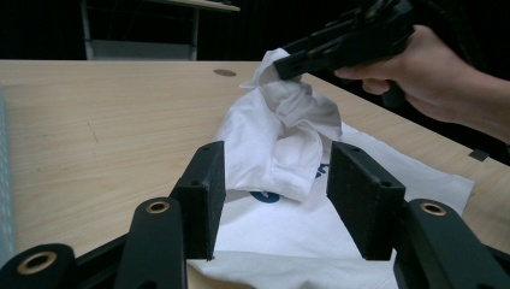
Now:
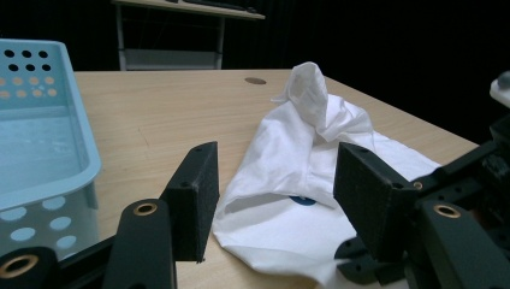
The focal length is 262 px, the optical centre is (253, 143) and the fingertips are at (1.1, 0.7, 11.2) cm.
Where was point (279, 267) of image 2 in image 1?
[232, 274]
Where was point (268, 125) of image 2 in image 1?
[233, 113]
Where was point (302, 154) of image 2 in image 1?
[267, 146]
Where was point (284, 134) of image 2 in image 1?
[249, 123]
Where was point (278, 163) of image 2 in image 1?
[241, 156]
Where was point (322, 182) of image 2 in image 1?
[288, 175]
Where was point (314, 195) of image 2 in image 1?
[279, 189]
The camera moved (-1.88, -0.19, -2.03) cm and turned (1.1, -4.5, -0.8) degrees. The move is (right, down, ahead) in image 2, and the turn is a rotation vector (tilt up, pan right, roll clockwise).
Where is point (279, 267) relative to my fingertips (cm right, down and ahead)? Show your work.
Match in image 1: (232, 274)
Lens distortion: small
Without the rotation = (232, 274) rotated by (-1.1, 4.5, 0.8) degrees = (251, 280)
Shift in x = 251 - 279 = -28 px
Pixels from centre = 251 - 253 = -2 px
Depth = (focal length * move right - pixels from centre * move ahead) / shift = (262 * (-1.88) - (-2) * (-2.03)) / (-28) = (-492.56 - 4.06) / (-28) = -496.62 / (-28) = 17.7 cm
Right of the camera = (x - centre x) * depth / focal length = (279 - 253) * 17.7 / 262 = 1.8 cm
Down from the camera = (y - centre y) * depth / focal length = (267 - 143) * 17.7 / 262 = 8.4 cm
Offset = (right, down, depth) - fingertips = (1.8, 8.4, 17.7) - (1.1, 0.7, 11.2) = (0.7, 7.7, 6.5) cm
Between the fingers? no
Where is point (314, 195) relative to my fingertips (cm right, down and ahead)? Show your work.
Match in image 1: (279, 189)
Lens distortion: small
Without the rotation = (279, 189) rotated by (-1.1, 4.5, 0.8) degrees = (299, 195)
Shift in x = 299 - 314 = -15 px
Pixels from centre = 299 - 253 = 46 px
Depth = (focal length * move right - pixels from centre * move ahead) / shift = (262 * (-1.88) - 46 * (-2.03)) / (-15) = (-492.56 - (-93.38)) / (-15) = -399.18 / (-15) = 26.6 cm
Right of the camera = (x - centre x) * depth / focal length = (314 - 253) * 26.6 / 262 = 6.2 cm
Down from the camera = (y - centre y) * depth / focal length = (195 - 143) * 26.6 / 262 = 5.3 cm
Offset = (right, down, depth) - fingertips = (6.2, 5.3, 26.6) - (1.1, 0.7, 11.2) = (5.1, 4.6, 15.4) cm
Between the fingers? no
